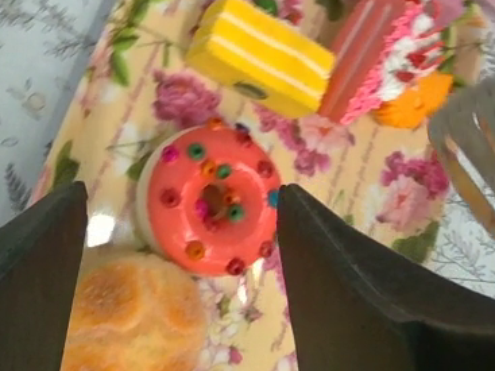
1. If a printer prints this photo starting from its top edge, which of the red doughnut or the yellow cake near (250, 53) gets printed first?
the yellow cake
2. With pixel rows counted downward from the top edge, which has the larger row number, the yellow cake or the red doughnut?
the red doughnut
